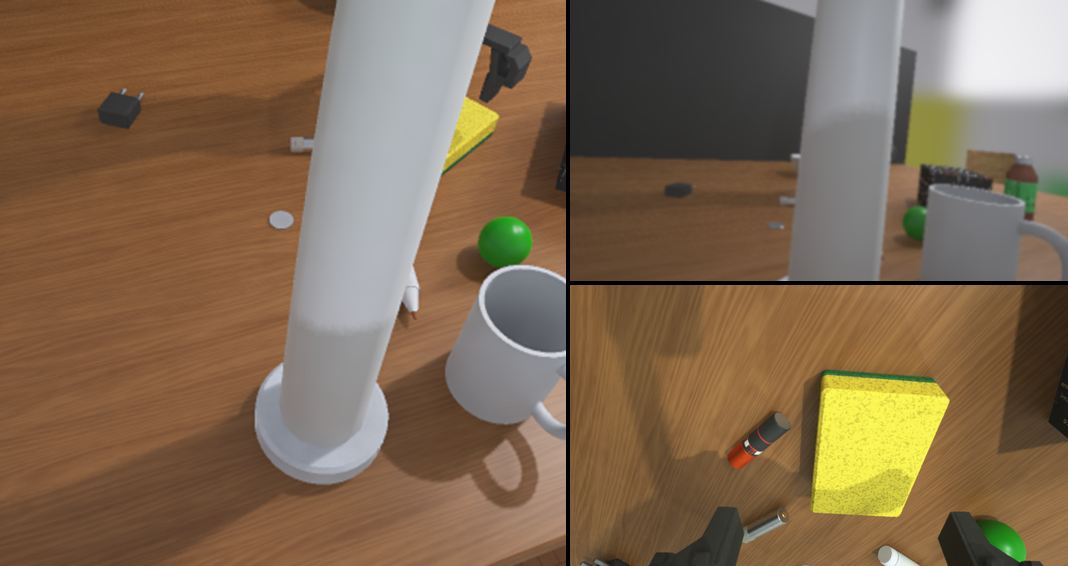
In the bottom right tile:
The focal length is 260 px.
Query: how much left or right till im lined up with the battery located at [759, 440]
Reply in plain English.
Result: Best guess: 0.050 meters left.
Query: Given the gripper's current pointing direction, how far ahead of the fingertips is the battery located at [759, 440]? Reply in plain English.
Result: 0.053 meters from the fingertips.
